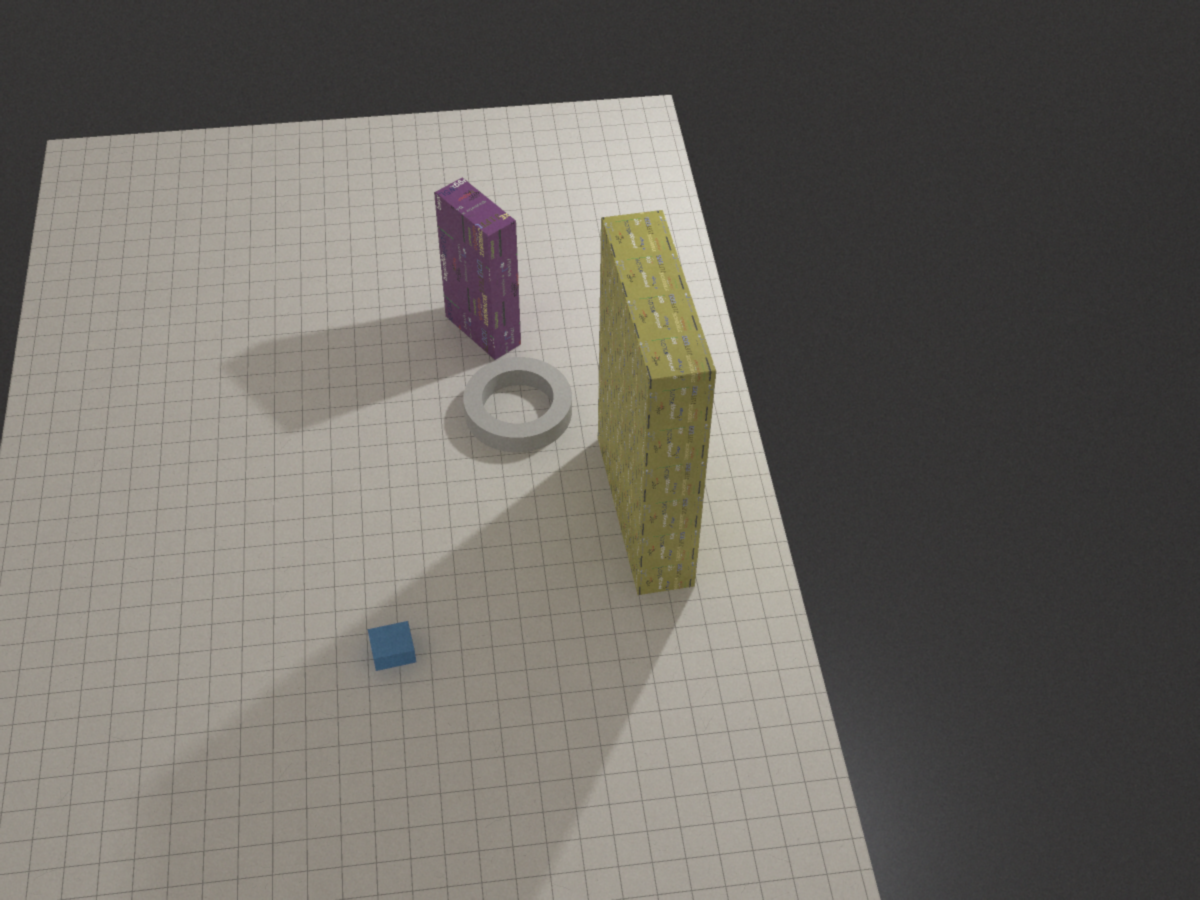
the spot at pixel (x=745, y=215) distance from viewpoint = 2.81 meters
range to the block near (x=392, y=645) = 1.44 meters
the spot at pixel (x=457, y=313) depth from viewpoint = 1.72 meters
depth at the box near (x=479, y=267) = 1.61 meters
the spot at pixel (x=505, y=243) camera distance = 1.59 meters
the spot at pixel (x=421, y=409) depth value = 1.66 meters
